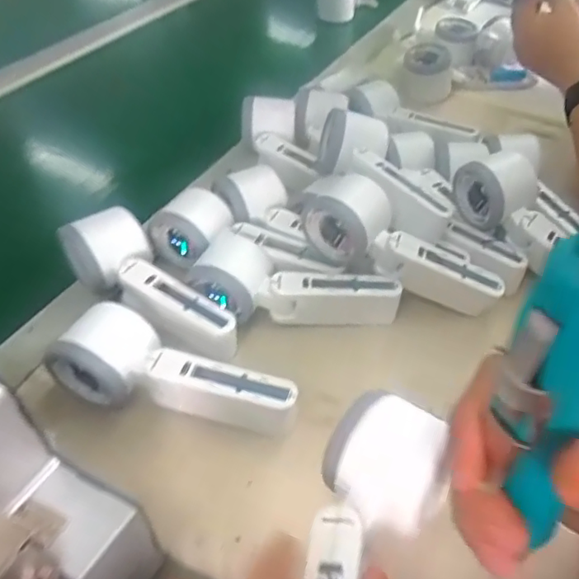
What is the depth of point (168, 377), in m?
0.365
